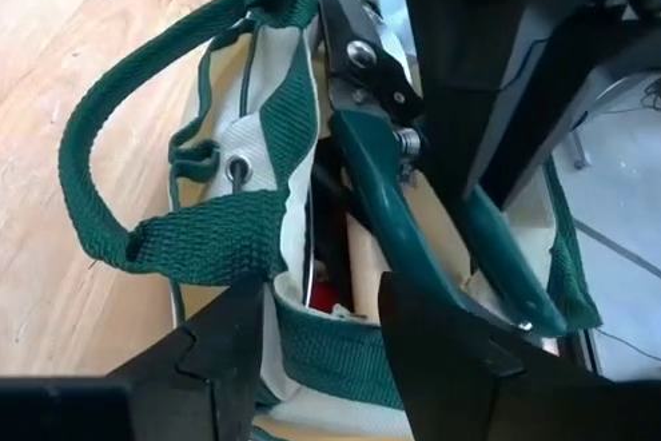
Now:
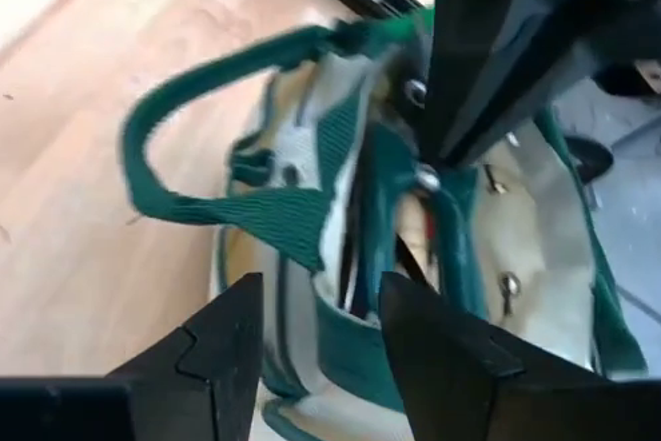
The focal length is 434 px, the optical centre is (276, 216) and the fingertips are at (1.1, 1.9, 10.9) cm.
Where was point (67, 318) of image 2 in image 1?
[11, 304]
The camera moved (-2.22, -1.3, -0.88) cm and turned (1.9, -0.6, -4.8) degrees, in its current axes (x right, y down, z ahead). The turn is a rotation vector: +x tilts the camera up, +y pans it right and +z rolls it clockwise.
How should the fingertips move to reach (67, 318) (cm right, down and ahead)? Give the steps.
Same point in image 1: (11, 304)
Lens distortion: small
Without the rotation = (11, 304) rotated by (-1.9, 0.6, 4.8) degrees = (9, 296)
Disparity in x = 9 - 67 = -58 px
Pixels from centre = 9 - 276 = -267 px
Depth = (focal length × move right - pixels from centre × move ahead) / disparity = (434 × (-2.22) - (-267) × (-0.88)) / (-58) = (-963.48 - 234.96) / (-58) = -1198.44 / (-58) = 20.7 cm
Right of the camera = (x - centre x) × depth / focal length = (67 - 276) × 20.7 / 434 = -10.0 cm
Down from the camera = (y - centre y) × depth / focal length = (318 - 216) × 20.7 / 434 = 4.9 cm
Offset = (right, down, depth) - fingertips = (-10.0, 4.9, 20.7) - (1.1, 1.9, 10.9) = (-11.1, 3.0, 9.8) cm
If I closed now, would that point be between the fingertips? no
